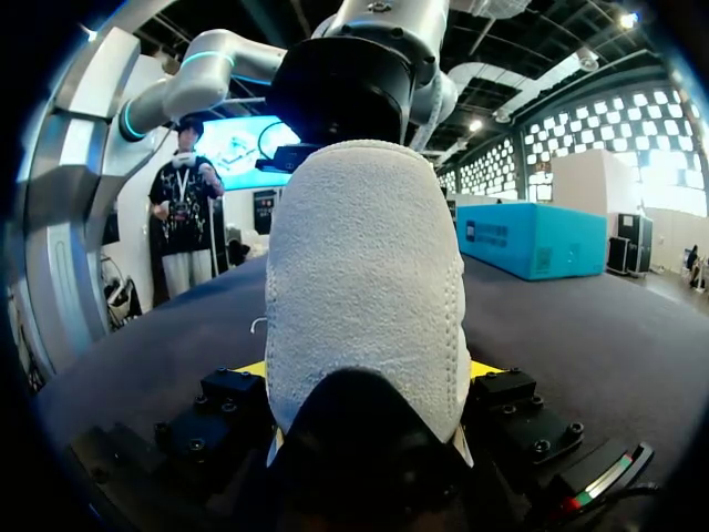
The point at [417, 214] closer than the point at [244, 198]? Yes
How far away from the viewer does the point at [541, 296] sit in m? The point at [541, 296] sits about 0.277 metres away.
Depth comparison between the point at [538, 336] and the point at [217, 366]: which is farther? That would be the point at [538, 336].
Taking the point at [260, 317] as the reference, how far behind it is the point at [528, 155] in depth in m? 4.481 metres behind.
Next, the distance between the point at [528, 155] and the point at [217, 366]. [m] I'd say 7.227 metres.
Estimate the real-world distance between the point at [538, 336] and the point at [541, 296]. [m] That's roughly 0.134 metres.
